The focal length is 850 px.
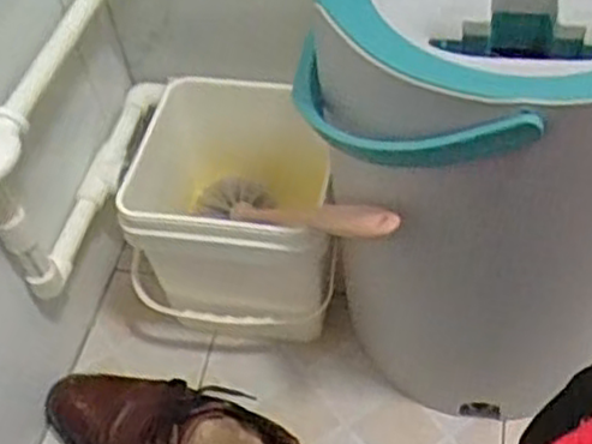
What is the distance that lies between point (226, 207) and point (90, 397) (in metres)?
0.231

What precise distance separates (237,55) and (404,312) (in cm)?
35.0

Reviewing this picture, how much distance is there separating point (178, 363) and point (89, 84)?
12.00 inches

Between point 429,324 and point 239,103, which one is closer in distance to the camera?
point 429,324

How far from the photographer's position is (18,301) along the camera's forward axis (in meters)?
0.786

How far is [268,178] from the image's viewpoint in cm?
90.2

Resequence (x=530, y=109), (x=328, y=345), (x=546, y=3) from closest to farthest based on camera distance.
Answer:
(x=530, y=109) → (x=546, y=3) → (x=328, y=345)

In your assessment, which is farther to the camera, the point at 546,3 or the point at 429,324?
the point at 429,324

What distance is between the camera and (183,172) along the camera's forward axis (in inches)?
36.56

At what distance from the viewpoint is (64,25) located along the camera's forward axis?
711 millimetres

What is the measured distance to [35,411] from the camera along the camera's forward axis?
0.840 m

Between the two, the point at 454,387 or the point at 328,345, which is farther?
the point at 328,345

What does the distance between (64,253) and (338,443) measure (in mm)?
315

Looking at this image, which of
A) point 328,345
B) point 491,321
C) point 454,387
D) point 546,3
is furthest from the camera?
point 328,345

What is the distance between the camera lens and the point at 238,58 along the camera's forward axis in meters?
0.924

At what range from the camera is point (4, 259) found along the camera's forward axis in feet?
2.468

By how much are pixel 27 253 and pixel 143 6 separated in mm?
304

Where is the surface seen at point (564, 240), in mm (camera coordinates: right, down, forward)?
(203, 14, 631)

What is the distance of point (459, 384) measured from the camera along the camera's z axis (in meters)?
0.785

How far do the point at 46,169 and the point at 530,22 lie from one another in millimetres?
475

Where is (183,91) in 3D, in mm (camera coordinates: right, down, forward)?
(-118, -136, 888)

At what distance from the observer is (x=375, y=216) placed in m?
0.589

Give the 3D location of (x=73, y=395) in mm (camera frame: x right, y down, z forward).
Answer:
(-212, 165, 827)
